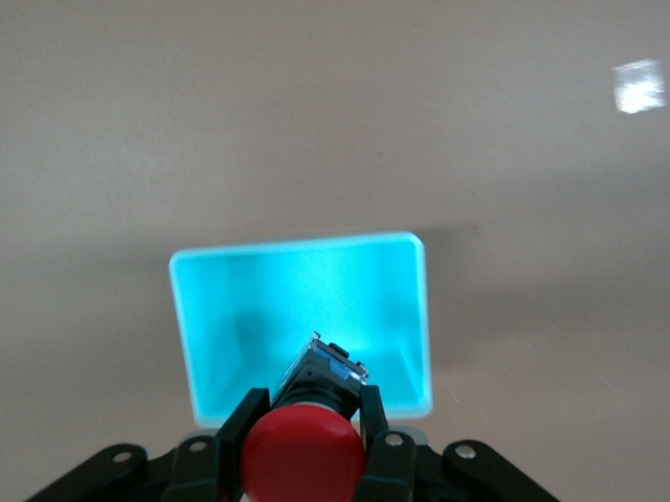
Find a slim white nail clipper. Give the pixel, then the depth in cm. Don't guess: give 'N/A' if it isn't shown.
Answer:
N/A
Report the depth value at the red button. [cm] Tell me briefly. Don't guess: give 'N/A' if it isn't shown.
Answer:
Somewhere near 11.7cm.
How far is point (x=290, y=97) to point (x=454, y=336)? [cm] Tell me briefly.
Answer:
Around 21.0cm.
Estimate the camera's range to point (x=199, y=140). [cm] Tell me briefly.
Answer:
Approximately 28.6cm.
